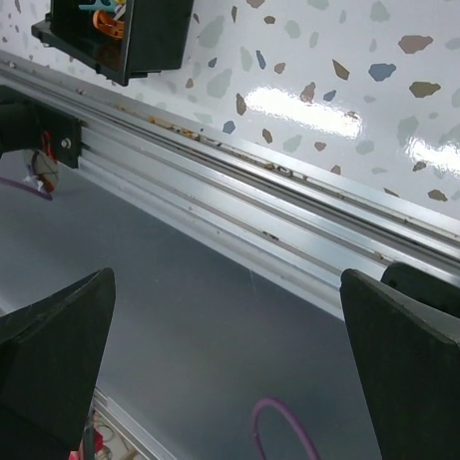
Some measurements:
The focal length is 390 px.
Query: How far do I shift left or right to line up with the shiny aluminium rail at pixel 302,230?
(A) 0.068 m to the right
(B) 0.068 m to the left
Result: A
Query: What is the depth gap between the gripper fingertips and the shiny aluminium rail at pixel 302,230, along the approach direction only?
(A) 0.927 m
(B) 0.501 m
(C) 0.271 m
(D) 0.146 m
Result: D
